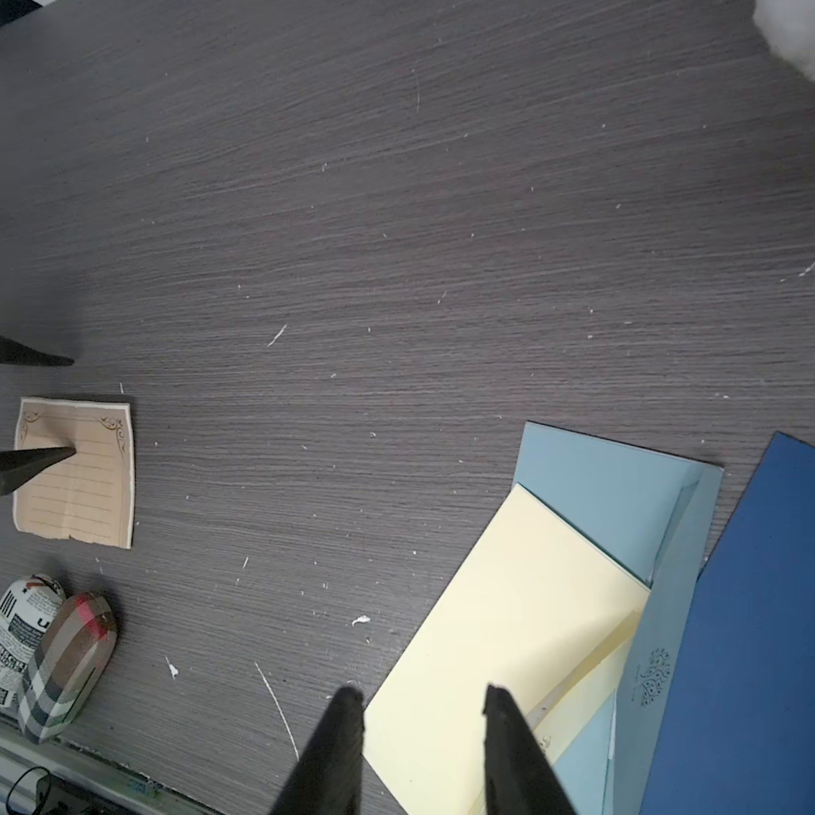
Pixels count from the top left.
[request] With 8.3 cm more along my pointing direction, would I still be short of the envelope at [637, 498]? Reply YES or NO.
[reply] YES.
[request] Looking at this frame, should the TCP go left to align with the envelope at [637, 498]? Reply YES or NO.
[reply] NO.
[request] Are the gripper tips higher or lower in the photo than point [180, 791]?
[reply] Higher.
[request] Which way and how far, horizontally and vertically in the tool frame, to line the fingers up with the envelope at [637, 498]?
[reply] Right: 11.5 cm, then down: 6.4 cm.
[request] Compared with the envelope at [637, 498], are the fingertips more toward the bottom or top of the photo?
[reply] Bottom.
